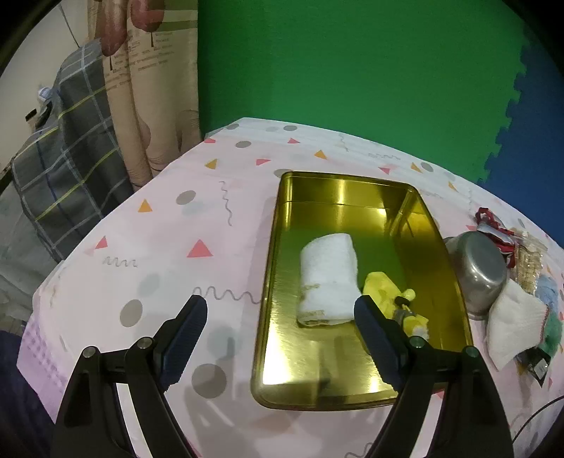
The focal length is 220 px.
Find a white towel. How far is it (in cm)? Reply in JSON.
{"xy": [328, 260], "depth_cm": 18.4}
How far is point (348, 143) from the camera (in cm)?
39.5
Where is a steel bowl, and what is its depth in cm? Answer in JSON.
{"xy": [467, 258], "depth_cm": 17.5}
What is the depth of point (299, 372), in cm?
15.1
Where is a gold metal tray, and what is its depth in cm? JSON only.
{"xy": [320, 367], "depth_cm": 15.3}
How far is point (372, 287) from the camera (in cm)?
17.6
